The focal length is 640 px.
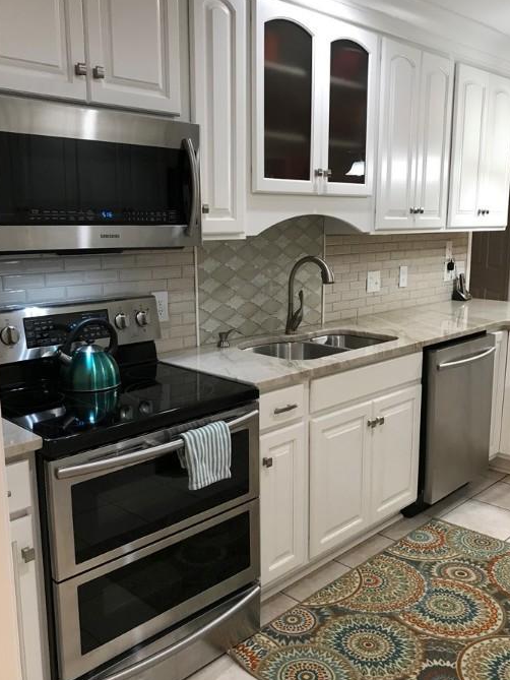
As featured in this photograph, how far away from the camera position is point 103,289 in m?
2.39

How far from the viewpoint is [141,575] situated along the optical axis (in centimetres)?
185

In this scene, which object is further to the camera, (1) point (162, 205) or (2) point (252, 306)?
(2) point (252, 306)

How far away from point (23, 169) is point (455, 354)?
7.09ft

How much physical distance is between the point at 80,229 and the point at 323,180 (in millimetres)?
1223

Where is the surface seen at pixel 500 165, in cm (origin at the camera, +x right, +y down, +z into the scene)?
(152, -108, 398)

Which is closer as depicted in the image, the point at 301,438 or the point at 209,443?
the point at 209,443

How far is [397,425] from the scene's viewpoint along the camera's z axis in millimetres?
2888

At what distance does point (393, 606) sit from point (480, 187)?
252 centimetres

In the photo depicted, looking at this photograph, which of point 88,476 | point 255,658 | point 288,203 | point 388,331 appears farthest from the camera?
point 388,331

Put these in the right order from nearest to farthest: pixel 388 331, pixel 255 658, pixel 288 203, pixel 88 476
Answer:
1. pixel 88 476
2. pixel 255 658
3. pixel 288 203
4. pixel 388 331

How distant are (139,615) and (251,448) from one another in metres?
0.63

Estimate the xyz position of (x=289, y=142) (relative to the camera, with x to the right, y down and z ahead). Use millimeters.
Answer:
(139, -805, 2629)

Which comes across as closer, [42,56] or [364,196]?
[42,56]

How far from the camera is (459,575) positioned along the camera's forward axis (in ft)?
8.73

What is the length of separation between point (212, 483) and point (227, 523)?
200 millimetres

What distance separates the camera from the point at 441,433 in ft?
10.2

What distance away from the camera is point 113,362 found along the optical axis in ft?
6.88

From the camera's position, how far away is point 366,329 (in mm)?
3204

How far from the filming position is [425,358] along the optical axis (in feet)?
9.89

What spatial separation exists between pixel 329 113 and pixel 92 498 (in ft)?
6.29

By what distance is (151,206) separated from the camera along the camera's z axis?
2144 mm

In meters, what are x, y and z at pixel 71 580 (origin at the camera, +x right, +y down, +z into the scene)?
(-0.49, 0.64, 1.69)
